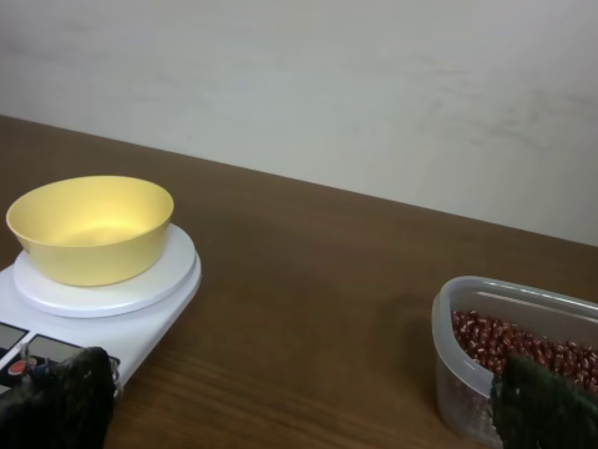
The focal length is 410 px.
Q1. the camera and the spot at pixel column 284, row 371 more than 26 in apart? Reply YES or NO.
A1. NO

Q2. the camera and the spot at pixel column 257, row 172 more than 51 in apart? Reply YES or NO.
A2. NO

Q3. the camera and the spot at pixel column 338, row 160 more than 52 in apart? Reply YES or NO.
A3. NO

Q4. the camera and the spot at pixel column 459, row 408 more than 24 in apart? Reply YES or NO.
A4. NO

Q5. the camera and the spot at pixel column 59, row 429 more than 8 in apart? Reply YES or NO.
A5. NO

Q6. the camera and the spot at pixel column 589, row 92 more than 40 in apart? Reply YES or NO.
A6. NO

